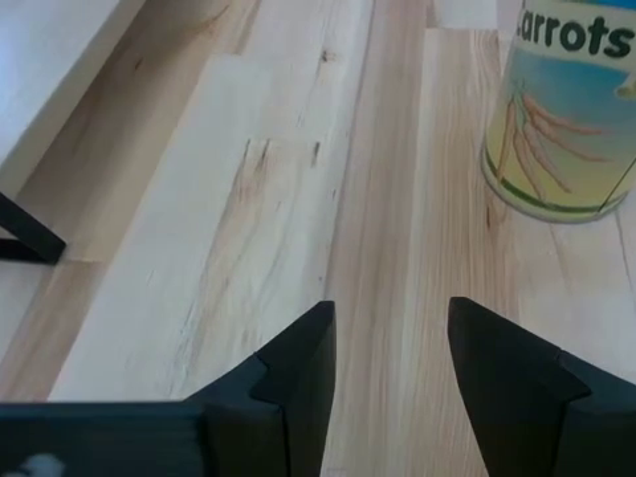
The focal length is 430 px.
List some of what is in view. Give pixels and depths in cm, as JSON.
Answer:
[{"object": "carrot label", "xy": [592, 106], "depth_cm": 13.1}]

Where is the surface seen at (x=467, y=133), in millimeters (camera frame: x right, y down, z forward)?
(76, -53, 212)

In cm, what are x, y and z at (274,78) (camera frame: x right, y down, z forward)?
(-2.5, -9.3, 25.4)

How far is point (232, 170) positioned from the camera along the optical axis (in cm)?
22.0

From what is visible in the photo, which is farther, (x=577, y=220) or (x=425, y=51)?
(x=425, y=51)

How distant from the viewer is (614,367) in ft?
0.474

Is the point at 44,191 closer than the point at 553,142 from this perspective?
No

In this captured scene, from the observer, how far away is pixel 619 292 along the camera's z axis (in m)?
0.158

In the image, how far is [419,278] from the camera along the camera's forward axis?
0.570 feet

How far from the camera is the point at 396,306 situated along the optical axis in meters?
0.169

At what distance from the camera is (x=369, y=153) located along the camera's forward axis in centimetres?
21.4

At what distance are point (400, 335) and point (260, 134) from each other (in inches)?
5.15

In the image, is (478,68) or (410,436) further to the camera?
(478,68)

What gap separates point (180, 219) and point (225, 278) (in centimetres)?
4.2

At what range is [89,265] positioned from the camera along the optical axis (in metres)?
0.201

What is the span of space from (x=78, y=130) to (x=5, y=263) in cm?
8.5

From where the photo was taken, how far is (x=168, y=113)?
0.821ft
